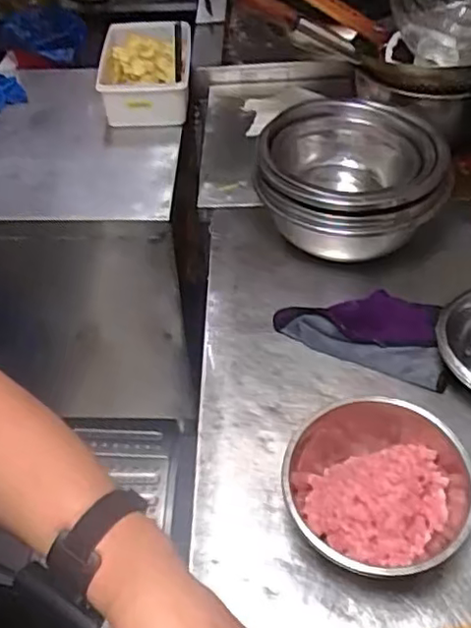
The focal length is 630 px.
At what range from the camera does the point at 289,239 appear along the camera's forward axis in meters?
0.926

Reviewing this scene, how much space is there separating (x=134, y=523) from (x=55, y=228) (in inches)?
28.69

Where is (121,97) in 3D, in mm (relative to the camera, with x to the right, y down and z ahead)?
(-205, -387, 1131)

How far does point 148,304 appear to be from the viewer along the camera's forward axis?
1.169 metres

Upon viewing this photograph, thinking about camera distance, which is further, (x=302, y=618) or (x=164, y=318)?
(x=164, y=318)

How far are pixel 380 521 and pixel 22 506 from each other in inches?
15.08

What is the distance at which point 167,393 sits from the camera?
52.18 inches

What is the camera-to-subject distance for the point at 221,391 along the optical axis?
0.814 m

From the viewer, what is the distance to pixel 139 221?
1026mm

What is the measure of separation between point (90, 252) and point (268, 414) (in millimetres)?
482

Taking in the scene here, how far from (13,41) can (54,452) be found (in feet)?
8.412

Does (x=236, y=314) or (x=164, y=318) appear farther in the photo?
(x=164, y=318)

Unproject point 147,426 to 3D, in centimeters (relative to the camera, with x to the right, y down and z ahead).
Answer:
(-21.1, 26.8, 148.7)

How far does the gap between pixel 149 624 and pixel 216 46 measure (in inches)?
51.03

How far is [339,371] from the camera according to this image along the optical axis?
81.1 cm

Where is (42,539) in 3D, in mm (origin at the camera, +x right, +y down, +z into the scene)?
(-130, 152, 416)

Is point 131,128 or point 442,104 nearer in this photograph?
point 442,104

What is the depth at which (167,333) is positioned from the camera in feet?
4.024

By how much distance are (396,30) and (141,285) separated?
23.30 inches

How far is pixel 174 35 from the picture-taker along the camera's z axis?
49.97 inches

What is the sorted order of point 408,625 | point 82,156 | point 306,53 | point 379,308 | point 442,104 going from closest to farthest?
point 408,625
point 379,308
point 442,104
point 82,156
point 306,53

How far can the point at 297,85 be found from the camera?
1230 millimetres

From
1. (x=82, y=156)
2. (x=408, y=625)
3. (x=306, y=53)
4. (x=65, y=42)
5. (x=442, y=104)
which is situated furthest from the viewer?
(x=65, y=42)
